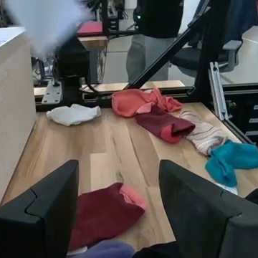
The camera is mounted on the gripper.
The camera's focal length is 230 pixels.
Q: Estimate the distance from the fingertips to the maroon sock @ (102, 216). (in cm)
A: 24.0 cm
